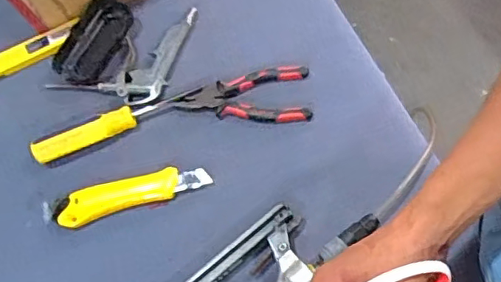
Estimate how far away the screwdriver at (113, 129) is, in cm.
59.5
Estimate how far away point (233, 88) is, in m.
0.605
